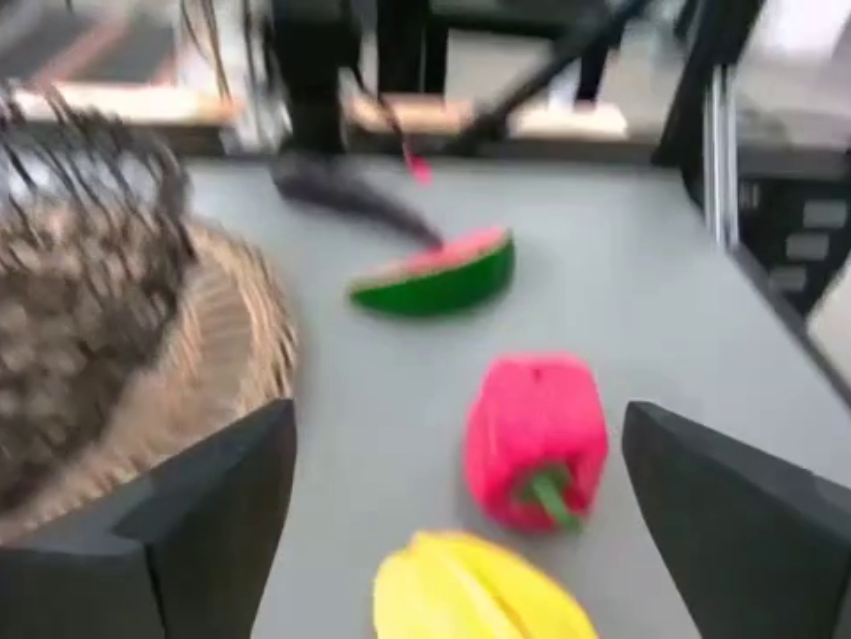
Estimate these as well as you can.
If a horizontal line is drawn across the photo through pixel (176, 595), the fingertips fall above it.
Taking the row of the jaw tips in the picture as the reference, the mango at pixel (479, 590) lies below it.
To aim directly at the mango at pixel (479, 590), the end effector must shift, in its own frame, down.
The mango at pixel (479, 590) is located 12.8 cm from the end effector's fingertips.
